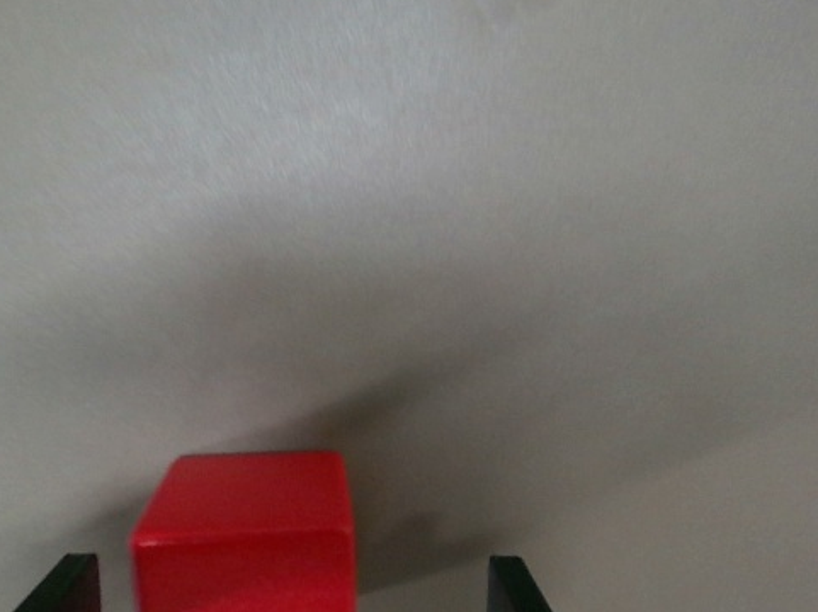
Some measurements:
camera depth of the red block at x=244, y=583 = 14 cm
the red block at x=244, y=583 offset from gripper (L/R) = 1 cm left
